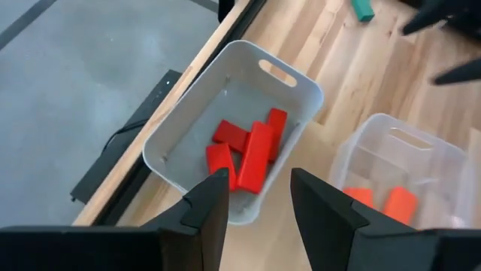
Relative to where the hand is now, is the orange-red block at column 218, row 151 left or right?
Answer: left
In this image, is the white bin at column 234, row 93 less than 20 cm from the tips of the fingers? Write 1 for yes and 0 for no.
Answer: 0
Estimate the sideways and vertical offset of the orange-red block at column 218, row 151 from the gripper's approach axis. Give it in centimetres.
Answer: left 4.1 cm; down 6.6 cm
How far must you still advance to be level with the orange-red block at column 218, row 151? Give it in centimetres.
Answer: 18.7 cm
